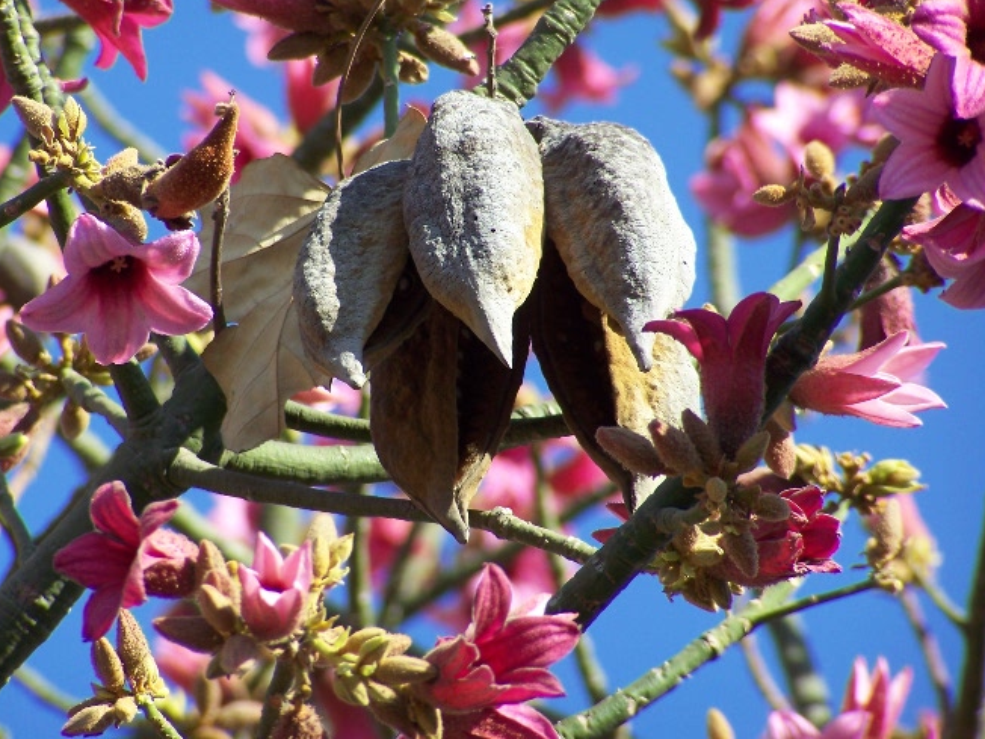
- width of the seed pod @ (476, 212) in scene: 35 millimeters.
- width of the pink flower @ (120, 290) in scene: 48 millimeters.
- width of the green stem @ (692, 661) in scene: 7 millimeters.
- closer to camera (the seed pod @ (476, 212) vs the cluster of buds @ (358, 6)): The seed pod.
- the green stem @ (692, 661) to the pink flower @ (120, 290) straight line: 206 millimeters.
